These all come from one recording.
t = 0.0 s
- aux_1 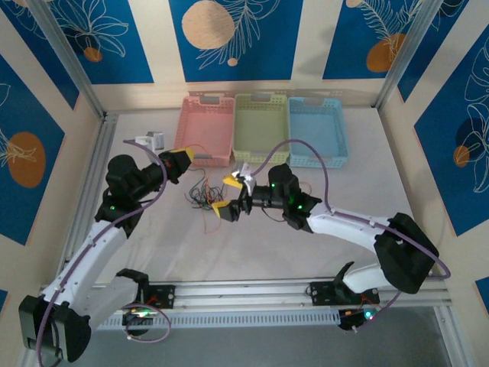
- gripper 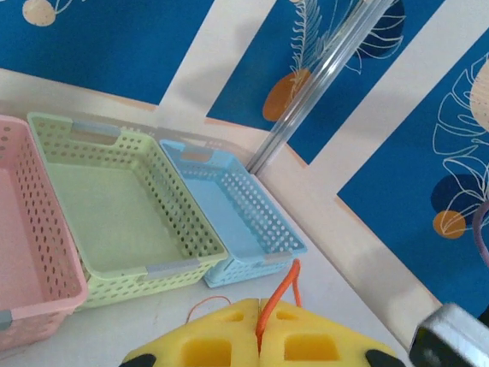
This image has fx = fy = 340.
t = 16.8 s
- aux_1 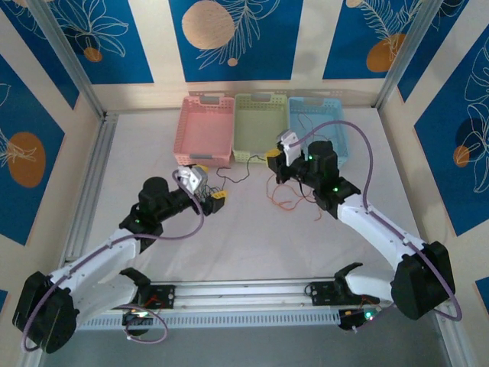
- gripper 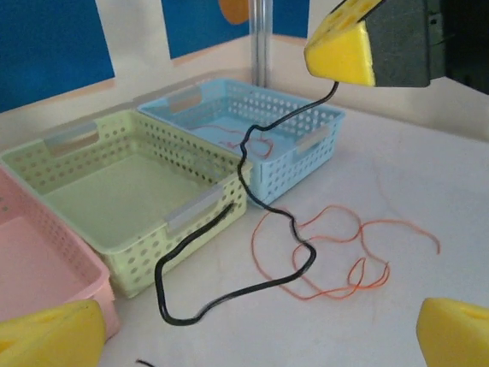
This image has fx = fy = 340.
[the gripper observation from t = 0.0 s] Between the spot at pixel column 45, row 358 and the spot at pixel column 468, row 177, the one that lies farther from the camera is the spot at pixel column 468, row 177.
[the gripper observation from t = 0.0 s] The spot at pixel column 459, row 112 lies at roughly 68.5 cm from the camera.
